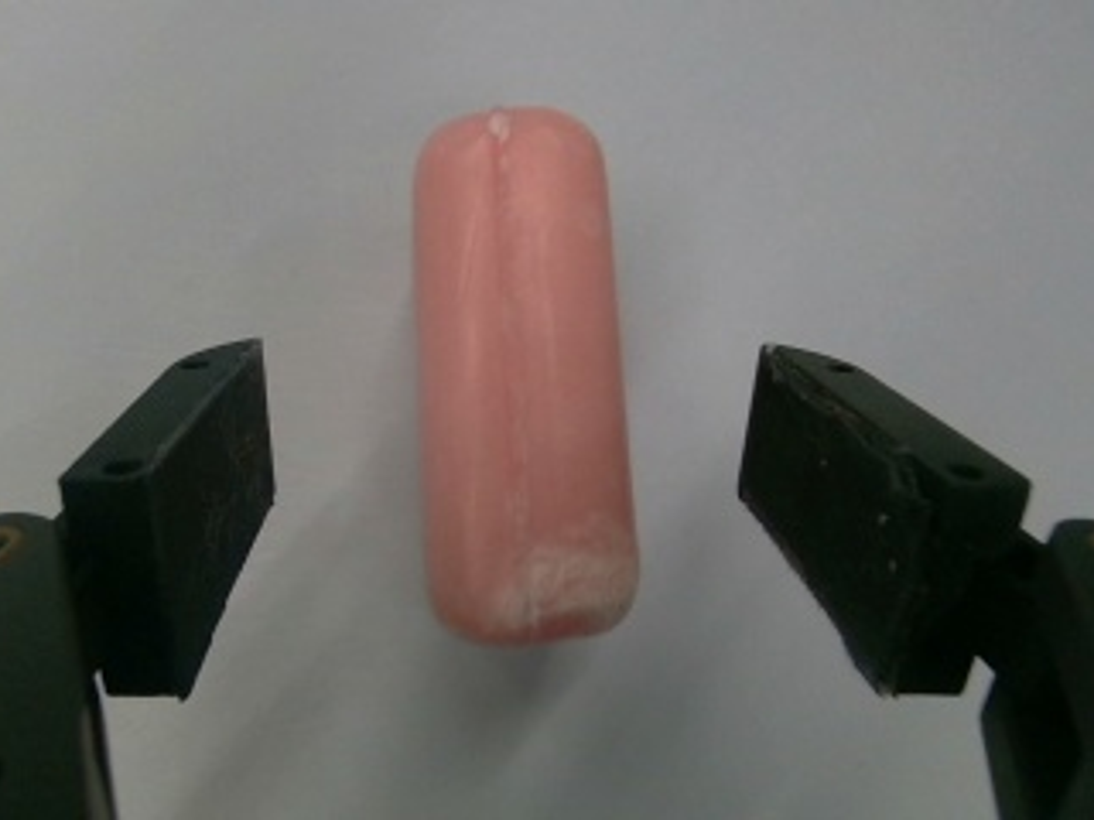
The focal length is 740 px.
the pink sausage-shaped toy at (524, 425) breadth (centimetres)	2.8
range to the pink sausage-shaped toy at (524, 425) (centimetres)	10.0
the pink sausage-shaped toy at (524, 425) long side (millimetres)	75
